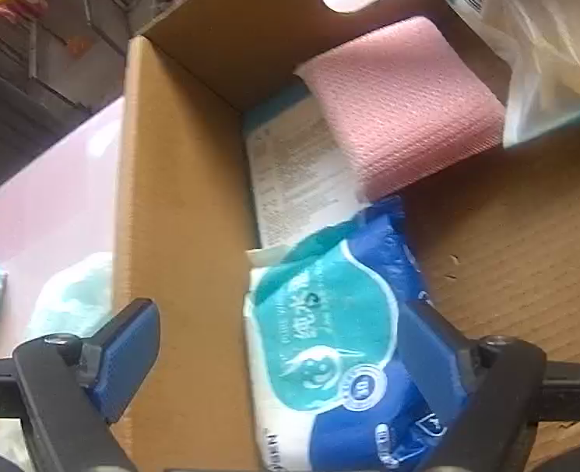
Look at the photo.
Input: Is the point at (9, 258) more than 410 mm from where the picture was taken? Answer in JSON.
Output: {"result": true}
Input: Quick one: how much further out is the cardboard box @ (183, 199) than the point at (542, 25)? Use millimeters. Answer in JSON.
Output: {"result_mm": 43}
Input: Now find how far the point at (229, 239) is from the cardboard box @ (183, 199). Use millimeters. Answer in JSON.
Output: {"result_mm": 34}
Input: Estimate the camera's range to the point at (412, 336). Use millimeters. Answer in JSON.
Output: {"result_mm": 115}
